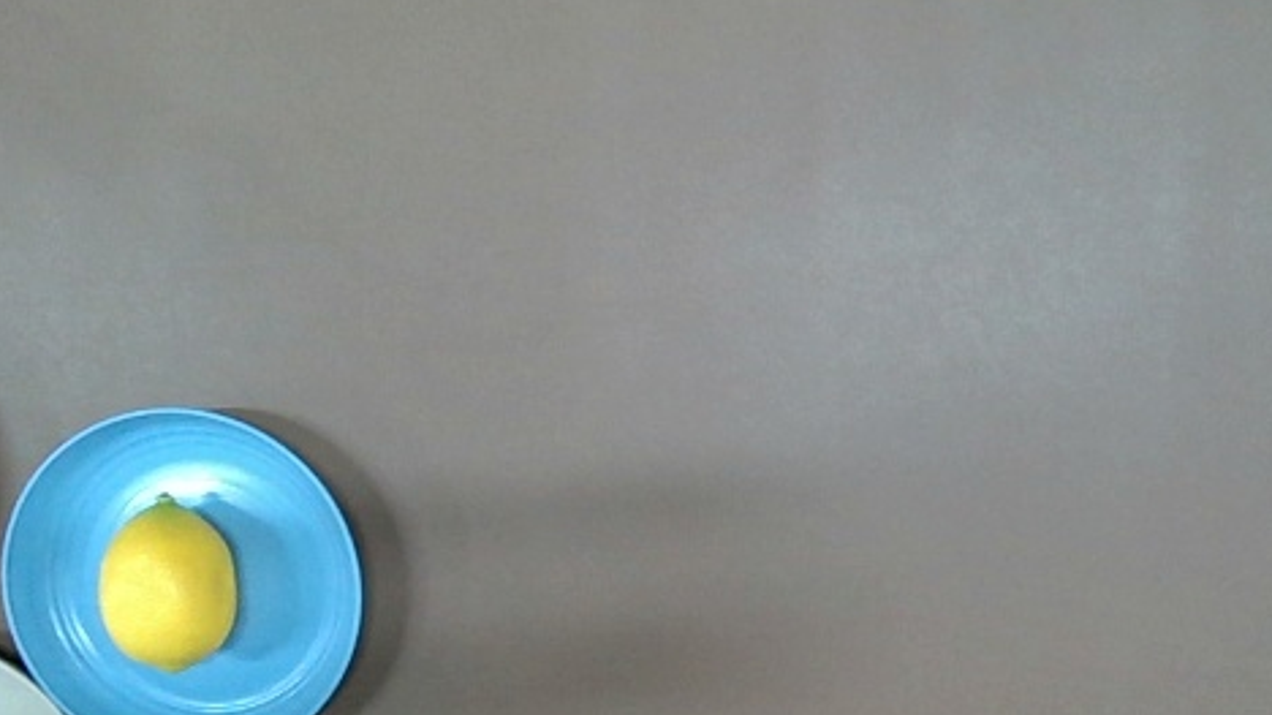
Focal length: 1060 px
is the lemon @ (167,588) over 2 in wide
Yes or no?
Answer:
yes
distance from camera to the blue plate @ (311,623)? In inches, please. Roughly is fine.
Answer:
23 in
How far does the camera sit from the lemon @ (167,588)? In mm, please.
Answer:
535 mm
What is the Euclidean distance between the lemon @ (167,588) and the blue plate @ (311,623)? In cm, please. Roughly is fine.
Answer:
8 cm
